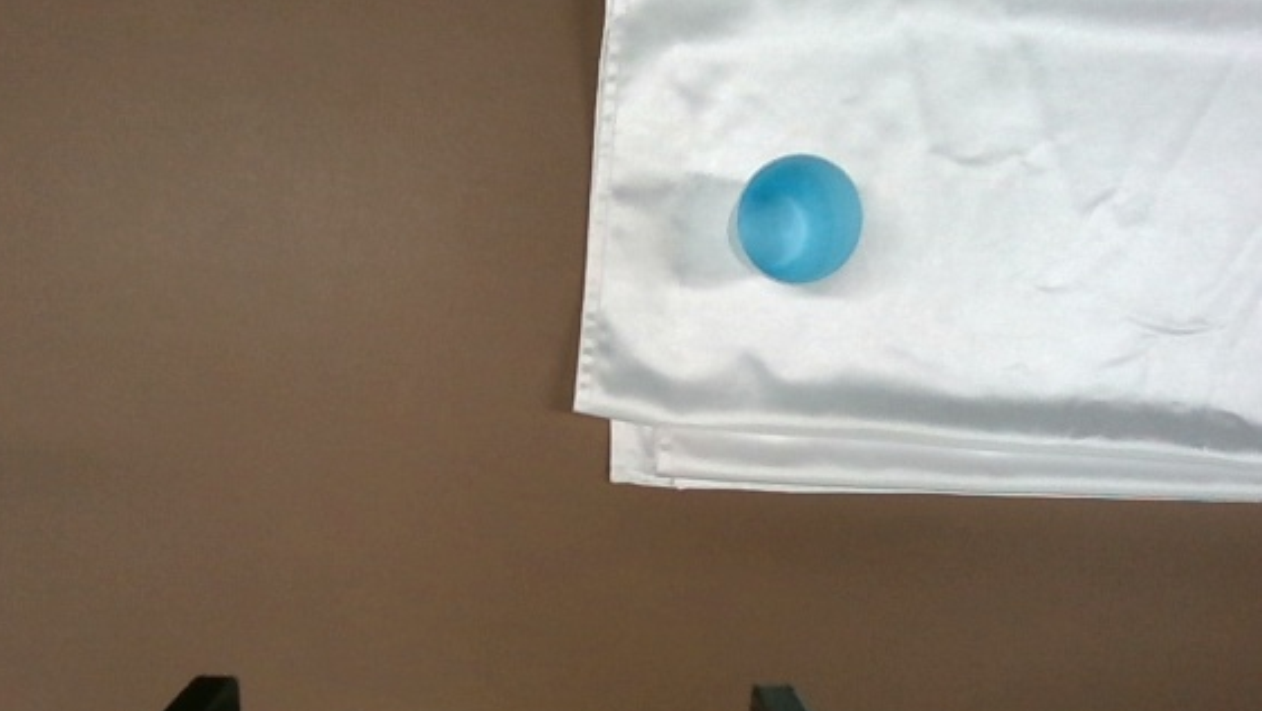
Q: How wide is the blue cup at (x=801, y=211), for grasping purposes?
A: Roughly 7.7 cm.
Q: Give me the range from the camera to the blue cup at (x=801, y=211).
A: It's roughly 54.1 cm from the lens.
